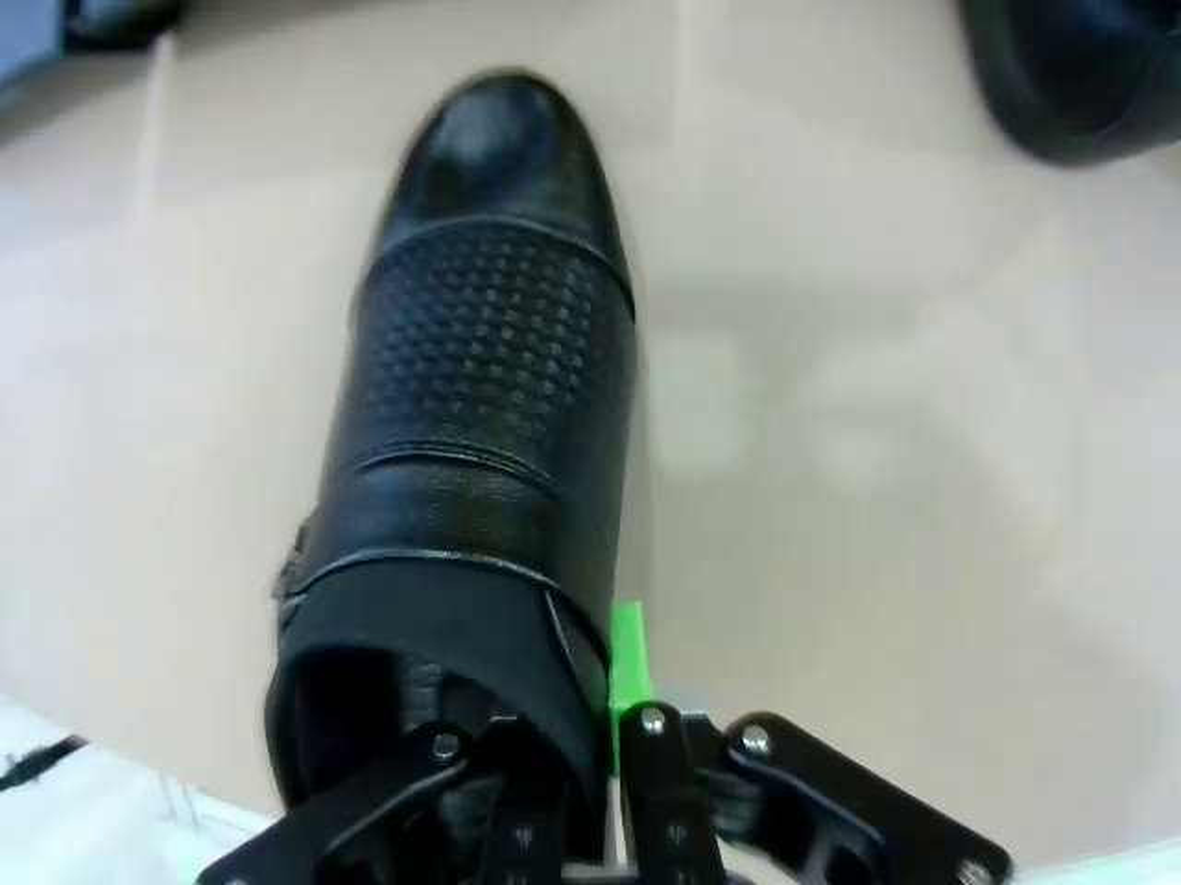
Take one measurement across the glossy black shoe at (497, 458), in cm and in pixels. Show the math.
Real span ≈ 6.3 cm
Opposite edges: (330, 443), (622, 470)
Span in pixels = √((622 − 330)² + (470 − 443)²) = 293 px
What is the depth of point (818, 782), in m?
0.086
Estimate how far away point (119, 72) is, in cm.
23.2
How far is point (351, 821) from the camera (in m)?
0.081
